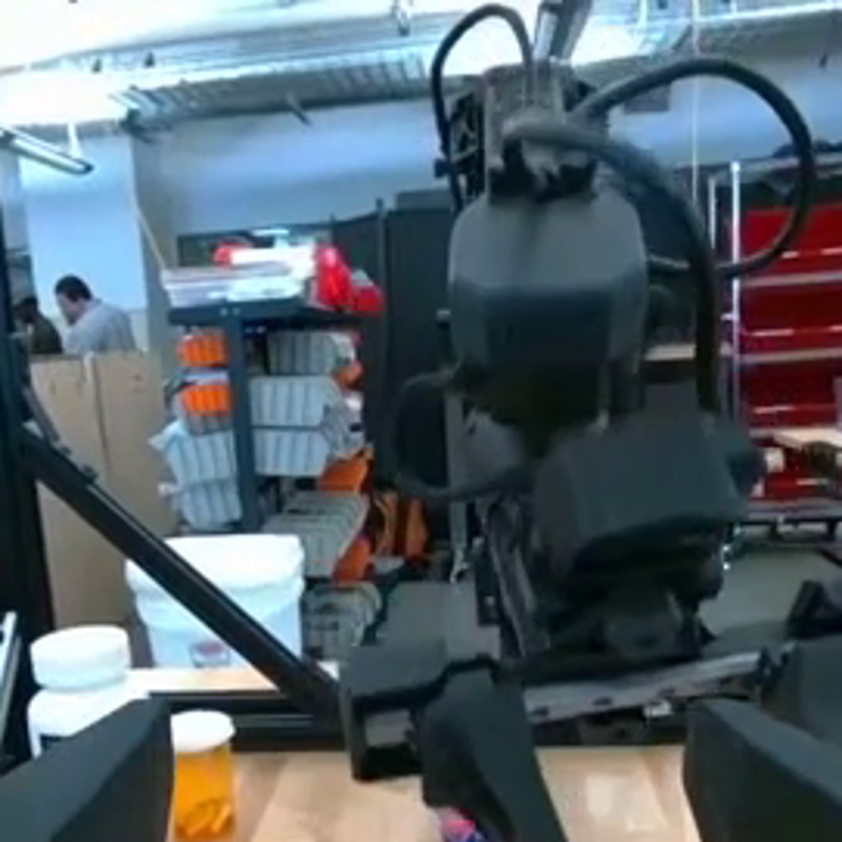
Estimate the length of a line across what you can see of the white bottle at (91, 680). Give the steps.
Real span ≈ 5.3 cm
Endpoints: (34, 697), (130, 669)
Span in pixels = sqrt((130 - 34)^2 + (697 - 669)^2) = 100 px
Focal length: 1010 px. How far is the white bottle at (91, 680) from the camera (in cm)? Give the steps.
Depth = focal length * real span / span in pixels = 1010 * 5.3 / 100 = 53.5 cm
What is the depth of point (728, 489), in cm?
27.2
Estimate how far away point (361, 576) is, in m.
3.428
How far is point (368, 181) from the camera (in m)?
4.585
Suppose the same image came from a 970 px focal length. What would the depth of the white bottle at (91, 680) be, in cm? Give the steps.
Depth = focal length * real span / span in pixels = 970 * 5.3 / 100 = 51.4 cm
